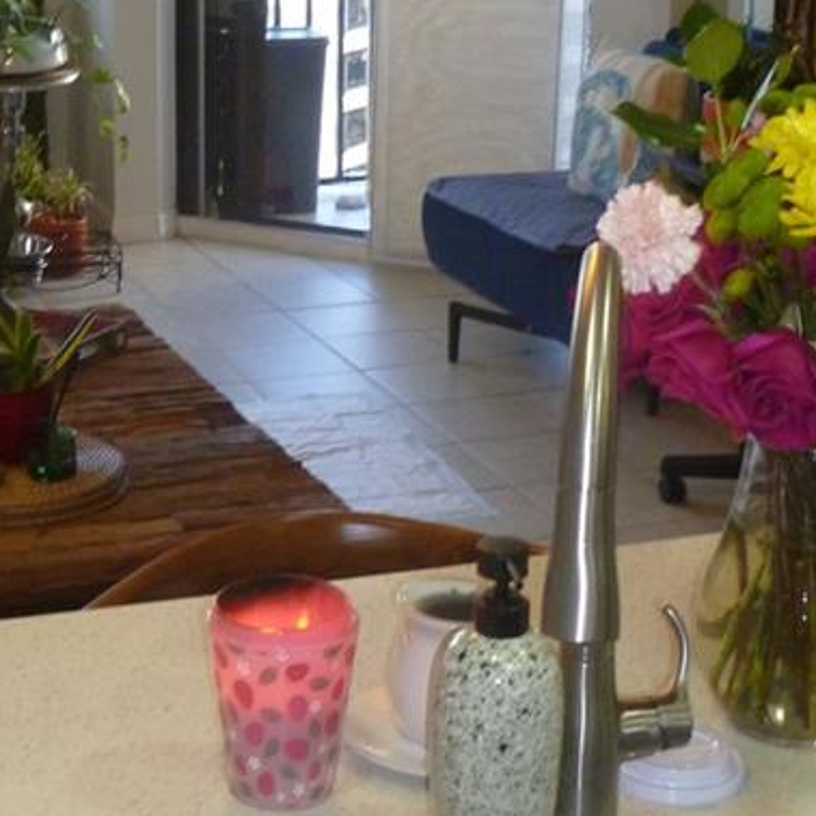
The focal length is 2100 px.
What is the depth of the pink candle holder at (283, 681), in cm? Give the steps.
Endpoints: (280, 580), (297, 811)
Physical size ≈ 14.2 cm
Apparent size = √((297 − 280)² + (811 − 580)²) = 232 px
Distance = focal length × physical size / apparent size = 2100 × 14.2 / 232 = 128.5 cm
